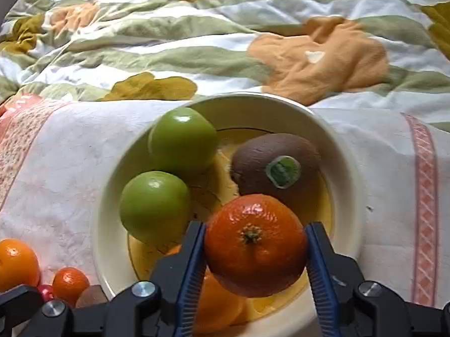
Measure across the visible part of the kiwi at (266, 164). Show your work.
Real size ≈ 5.8 cm
Edges: (232, 158), (317, 173)
Apparent size = √((317 − 232)² + (173 − 158)²) = 86 px
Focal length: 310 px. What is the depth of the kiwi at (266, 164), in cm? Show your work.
Distance = focal length × real size / apparent size = 310 × 5.8 / 86 = 20.9 cm
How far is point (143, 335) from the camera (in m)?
0.062
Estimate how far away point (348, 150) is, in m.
0.202
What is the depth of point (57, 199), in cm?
27.9
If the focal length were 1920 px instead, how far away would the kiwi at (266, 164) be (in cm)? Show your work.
Distance = focal length × real size / apparent size = 1920 × 5.8 / 86 = 129.5 cm
